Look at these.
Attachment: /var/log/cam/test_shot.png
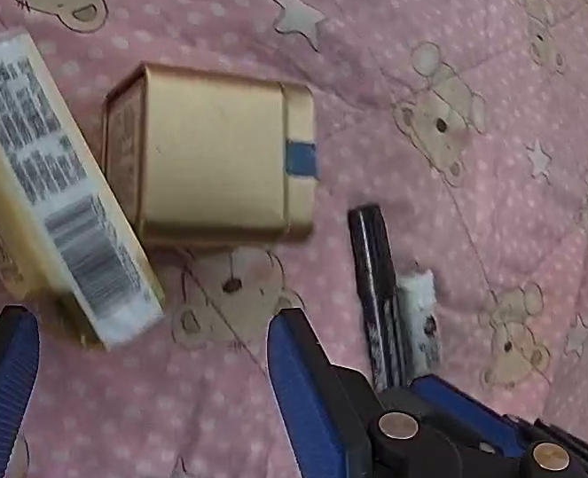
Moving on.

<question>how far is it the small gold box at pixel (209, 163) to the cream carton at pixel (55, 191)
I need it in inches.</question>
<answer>roughly 1.6 inches</answer>
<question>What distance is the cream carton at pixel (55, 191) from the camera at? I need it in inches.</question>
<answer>roughly 4.3 inches</answer>
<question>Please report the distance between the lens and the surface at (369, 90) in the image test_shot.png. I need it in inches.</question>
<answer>roughly 8.8 inches</answer>
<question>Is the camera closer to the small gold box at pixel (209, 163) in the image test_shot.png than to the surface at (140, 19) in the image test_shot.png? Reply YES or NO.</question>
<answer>YES</answer>
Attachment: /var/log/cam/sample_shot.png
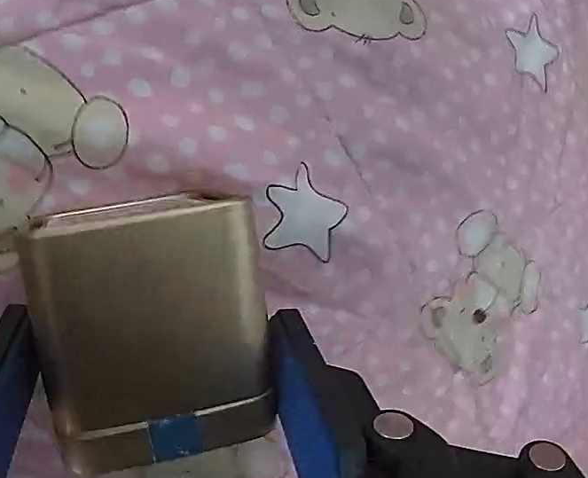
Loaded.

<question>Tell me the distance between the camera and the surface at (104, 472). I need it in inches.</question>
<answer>roughly 4.1 inches</answer>
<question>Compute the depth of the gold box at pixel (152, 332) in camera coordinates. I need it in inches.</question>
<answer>roughly 4.1 inches</answer>
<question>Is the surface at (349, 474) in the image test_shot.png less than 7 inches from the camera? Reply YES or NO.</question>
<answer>YES</answer>
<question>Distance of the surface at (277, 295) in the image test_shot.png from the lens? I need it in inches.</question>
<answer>roughly 7.9 inches</answer>
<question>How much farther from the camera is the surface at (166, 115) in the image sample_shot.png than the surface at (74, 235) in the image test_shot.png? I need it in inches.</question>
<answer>1.1 inches</answer>
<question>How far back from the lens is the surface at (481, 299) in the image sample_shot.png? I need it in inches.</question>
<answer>roughly 7.9 inches</answer>
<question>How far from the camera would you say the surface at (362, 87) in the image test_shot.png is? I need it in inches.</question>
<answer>roughly 8.7 inches</answer>
